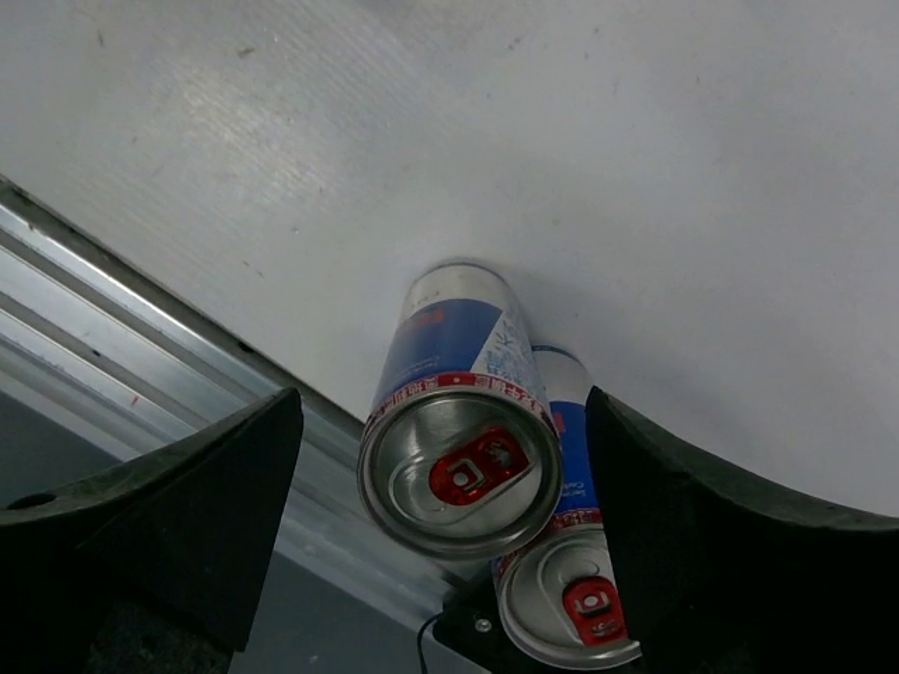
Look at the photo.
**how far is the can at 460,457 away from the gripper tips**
Around 2.0 centimetres.

